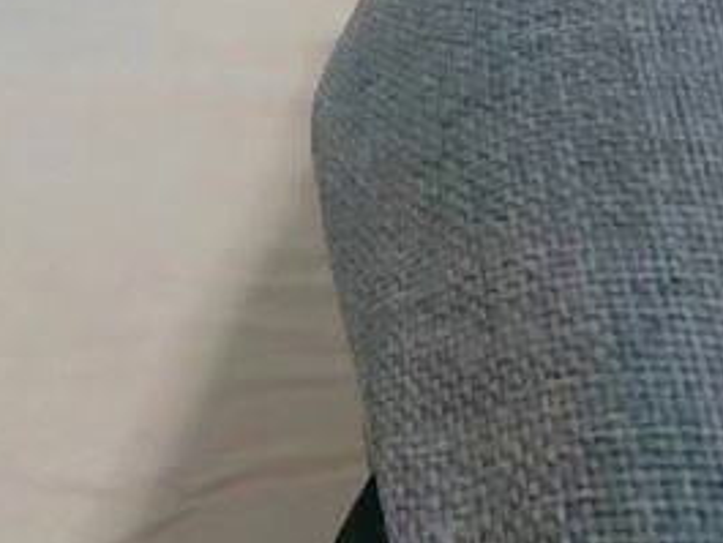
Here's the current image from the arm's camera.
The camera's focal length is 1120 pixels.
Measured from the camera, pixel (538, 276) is 6.8 centimeters away.
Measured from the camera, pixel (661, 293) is 6.7 centimeters away.
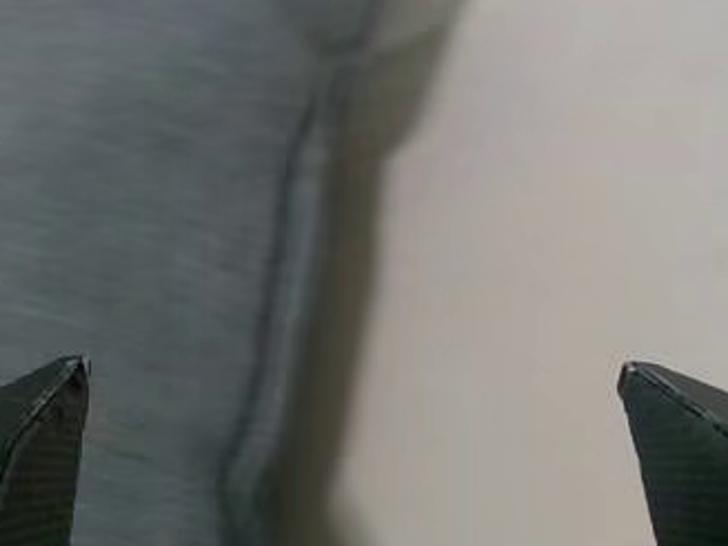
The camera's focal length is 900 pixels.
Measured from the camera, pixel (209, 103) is 19.9 centimeters away.
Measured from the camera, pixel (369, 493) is 19.5 centimeters away.
